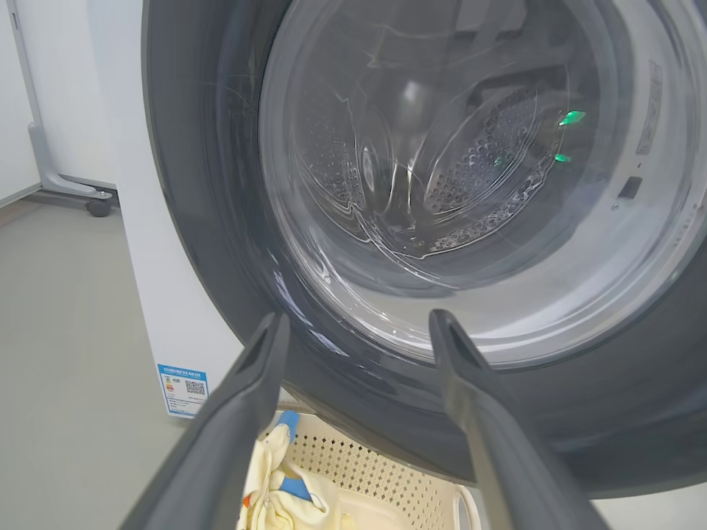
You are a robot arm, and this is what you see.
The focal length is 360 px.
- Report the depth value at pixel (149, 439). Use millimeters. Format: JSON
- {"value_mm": 516}
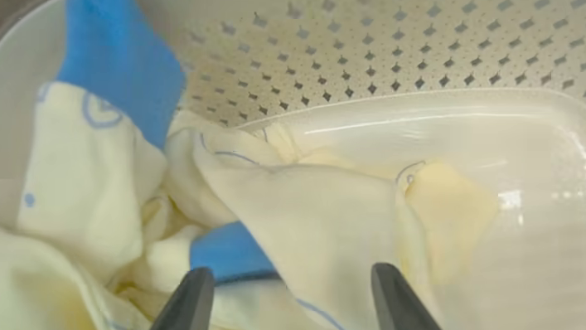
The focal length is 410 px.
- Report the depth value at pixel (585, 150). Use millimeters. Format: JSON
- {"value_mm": 192}
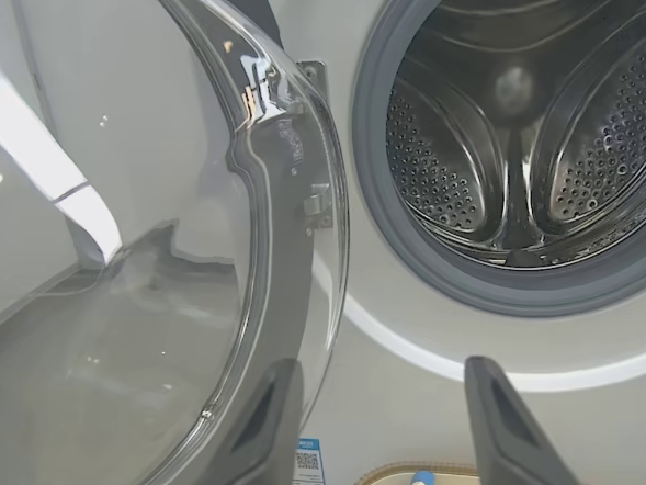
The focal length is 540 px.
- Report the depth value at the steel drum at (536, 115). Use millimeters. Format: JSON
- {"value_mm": 471}
